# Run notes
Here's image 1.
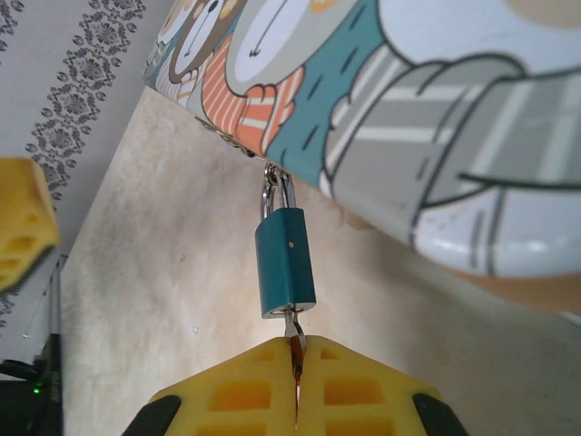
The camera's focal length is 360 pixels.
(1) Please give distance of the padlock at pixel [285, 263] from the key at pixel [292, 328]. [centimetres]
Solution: 1.7 cm.
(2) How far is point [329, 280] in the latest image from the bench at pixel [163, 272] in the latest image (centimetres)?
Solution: 16.0 cm.
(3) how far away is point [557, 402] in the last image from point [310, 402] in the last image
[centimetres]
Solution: 5.6 cm.
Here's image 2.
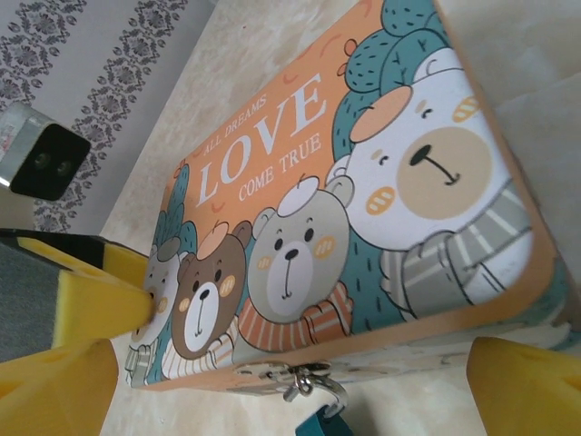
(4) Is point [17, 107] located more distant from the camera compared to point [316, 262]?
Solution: Yep.
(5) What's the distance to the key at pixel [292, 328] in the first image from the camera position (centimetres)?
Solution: 8.8 cm.
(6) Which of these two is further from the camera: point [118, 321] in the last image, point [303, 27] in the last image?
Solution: Point [303, 27] in the last image.
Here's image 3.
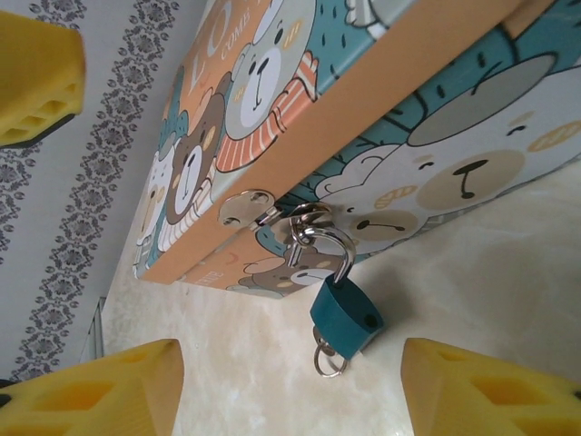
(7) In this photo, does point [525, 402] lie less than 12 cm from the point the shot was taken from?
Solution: Yep.
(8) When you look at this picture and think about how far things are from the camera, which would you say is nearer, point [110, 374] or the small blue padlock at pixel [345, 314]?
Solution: Point [110, 374].
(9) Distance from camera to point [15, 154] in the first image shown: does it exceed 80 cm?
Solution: Nope.
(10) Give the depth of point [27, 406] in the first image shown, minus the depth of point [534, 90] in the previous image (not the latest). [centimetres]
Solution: 18.2 cm.
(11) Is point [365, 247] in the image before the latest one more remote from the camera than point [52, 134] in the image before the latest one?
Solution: Nope.
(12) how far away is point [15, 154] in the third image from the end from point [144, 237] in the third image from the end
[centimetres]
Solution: 38.6 cm.
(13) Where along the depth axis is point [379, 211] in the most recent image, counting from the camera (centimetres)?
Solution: 11.4 cm.
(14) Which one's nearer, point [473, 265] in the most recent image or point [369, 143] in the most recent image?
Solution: Point [369, 143] in the most recent image.
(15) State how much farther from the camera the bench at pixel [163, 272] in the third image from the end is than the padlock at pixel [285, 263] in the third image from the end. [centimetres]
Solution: 16.9 cm.
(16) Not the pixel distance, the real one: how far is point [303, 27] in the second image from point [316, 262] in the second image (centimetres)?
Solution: 31.1 cm.
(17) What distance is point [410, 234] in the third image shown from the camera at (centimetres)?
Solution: 12.8 cm.
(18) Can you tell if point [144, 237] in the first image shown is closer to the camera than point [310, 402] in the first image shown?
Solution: Nope.
